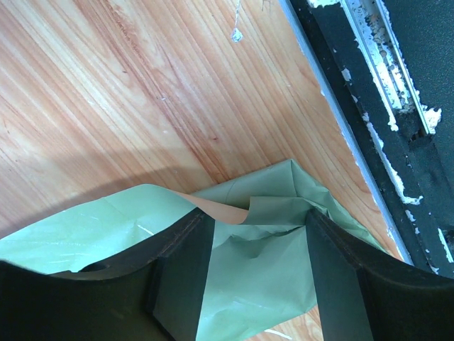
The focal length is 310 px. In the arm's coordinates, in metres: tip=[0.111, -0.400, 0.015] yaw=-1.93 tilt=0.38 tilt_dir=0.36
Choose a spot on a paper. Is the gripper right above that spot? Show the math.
Paper: pixel (259, 294)
Where the gripper would land: (255, 211)
Offset right in the image ≈ 0.005 m
Offset up in the image ≈ -0.054 m
Image right, in the arm's axes = (cos(yaw), sin(yaw)) = (cos(-1.93), sin(-1.93)) = (-0.352, -0.936)
Image up, in the arm's axes = (-sin(yaw), cos(yaw)) = (0.936, -0.352)
Move = offset right × image right + offset up × image up = 0.005 × (-0.352, -0.936) + (-0.054) × (0.936, -0.352) = (-0.052, 0.014) m
New position = tip + move = (0.111, -0.400) + (-0.052, 0.014) = (0.059, -0.386) m
Distance to move = √((-0.052)² + 0.014²) = 0.054 m
Lined up (within 0.02 m)? 0.054 ≥ 0.02, so no
